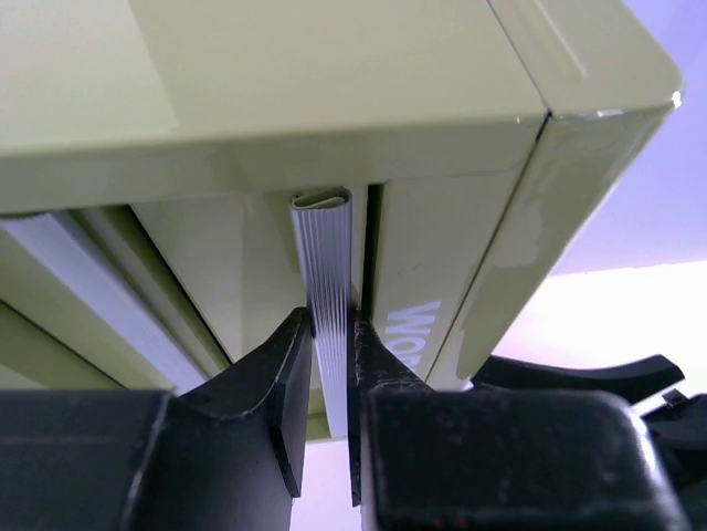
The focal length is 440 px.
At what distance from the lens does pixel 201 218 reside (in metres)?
0.105

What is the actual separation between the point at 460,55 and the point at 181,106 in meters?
0.057

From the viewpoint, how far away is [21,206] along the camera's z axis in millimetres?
85

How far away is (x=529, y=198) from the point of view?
10.0 centimetres

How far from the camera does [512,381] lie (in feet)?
0.849

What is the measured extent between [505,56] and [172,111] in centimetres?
6.8

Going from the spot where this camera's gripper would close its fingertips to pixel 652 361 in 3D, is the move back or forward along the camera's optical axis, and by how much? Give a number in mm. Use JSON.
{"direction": "forward", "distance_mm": 105}

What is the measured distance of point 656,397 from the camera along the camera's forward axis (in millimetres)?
256

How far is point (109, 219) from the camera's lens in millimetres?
100

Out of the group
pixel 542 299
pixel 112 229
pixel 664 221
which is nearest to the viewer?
pixel 112 229

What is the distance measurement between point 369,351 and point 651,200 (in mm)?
691

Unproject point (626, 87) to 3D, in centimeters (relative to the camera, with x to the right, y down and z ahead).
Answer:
(5.6, -3.6, 8.5)

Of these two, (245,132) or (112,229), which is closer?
(245,132)

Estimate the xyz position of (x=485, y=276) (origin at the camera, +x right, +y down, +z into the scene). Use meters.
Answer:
(0.042, 0.002, 0.128)

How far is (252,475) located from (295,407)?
0.035 m

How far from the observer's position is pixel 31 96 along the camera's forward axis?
8.4 cm

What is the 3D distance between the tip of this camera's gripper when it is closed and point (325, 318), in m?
0.008

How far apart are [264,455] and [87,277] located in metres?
0.075

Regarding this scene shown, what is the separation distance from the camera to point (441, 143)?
0.083m

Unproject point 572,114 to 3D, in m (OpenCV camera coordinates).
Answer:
(0.043, -0.029, 0.081)

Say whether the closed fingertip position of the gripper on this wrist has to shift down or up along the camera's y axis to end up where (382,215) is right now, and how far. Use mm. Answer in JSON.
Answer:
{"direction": "up", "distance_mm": 29}

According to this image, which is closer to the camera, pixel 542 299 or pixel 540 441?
pixel 540 441

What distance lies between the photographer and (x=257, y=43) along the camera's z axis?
9.3cm

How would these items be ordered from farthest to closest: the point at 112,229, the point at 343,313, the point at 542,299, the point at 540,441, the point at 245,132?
the point at 542,299, the point at 343,313, the point at 112,229, the point at 245,132, the point at 540,441

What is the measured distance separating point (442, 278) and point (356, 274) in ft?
0.083

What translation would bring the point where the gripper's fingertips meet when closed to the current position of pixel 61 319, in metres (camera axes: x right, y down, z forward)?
(-0.101, 0.002, 0.012)

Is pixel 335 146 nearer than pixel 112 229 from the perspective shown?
Yes
